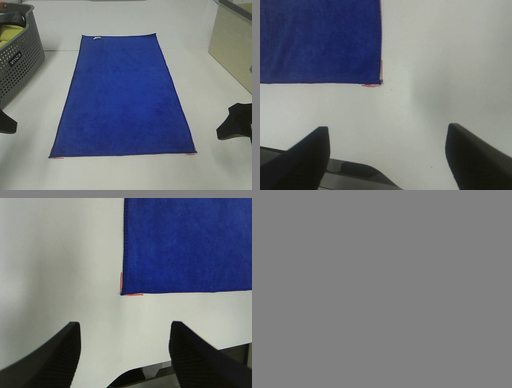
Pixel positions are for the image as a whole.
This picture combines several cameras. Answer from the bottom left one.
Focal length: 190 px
> Where along the depth axis is the towel at pixel (x=189, y=241), counting from the camera, in centimetres? Format: JSON
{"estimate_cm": 30.6}
> lateral/vertical alignment correction for the towel at pixel (x=189, y=241)
Measure in centimetres. Format: JSON Use signs: + is right and down.
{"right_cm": 10.3, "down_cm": -2.5}
